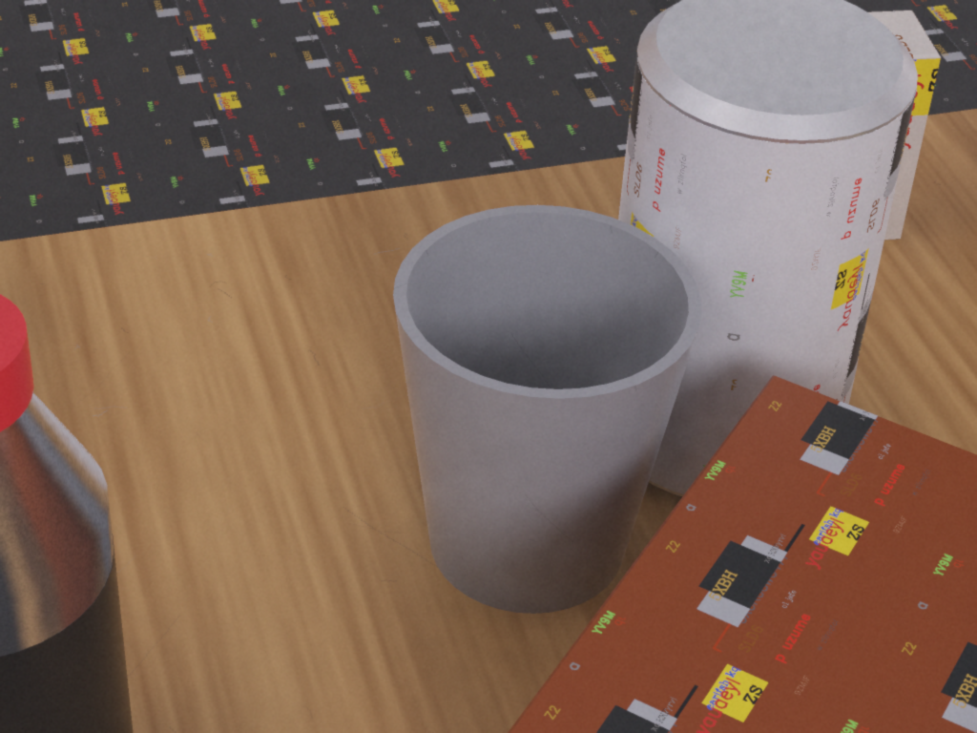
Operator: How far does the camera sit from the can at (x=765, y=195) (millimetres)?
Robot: 467 millimeters
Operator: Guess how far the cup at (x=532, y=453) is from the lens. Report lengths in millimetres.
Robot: 458 millimeters
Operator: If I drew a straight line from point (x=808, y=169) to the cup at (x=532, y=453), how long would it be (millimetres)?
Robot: 90 millimeters
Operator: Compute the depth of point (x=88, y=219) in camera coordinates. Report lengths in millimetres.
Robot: 2140 millimeters
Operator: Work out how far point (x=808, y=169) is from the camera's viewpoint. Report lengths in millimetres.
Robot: 462 millimeters
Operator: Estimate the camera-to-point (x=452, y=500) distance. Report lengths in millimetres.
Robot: 483 millimeters
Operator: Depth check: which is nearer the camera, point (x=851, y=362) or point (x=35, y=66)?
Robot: Point (x=851, y=362)
